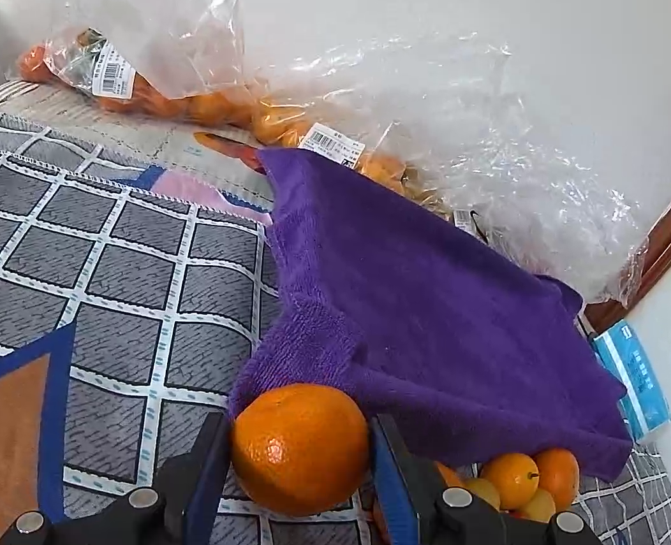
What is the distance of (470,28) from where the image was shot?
1.261ft

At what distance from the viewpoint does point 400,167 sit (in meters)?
0.391

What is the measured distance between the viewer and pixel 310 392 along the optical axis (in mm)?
112

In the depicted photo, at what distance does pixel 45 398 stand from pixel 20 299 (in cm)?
5.0

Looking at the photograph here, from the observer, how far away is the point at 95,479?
0.297 feet

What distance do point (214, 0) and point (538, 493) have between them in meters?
0.344

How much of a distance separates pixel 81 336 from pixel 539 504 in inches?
9.26

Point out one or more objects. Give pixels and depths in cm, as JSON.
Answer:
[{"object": "round orange tangerine", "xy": [301, 449], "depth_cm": 9.6}]

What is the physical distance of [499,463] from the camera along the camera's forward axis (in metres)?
0.171

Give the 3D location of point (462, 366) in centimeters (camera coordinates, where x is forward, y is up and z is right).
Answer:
(24.4, -6.0, 8.4)

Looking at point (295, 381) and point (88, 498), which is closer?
point (88, 498)

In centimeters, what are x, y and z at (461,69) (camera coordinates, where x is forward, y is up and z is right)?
(35.4, 21.3, 13.3)

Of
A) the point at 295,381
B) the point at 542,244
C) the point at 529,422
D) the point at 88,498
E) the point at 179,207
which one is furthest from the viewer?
the point at 542,244

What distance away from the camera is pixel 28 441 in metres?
0.085

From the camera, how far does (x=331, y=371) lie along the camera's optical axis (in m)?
0.131

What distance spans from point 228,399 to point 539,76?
52.6 centimetres

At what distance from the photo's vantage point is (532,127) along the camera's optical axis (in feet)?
1.524

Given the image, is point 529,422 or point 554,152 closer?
point 529,422
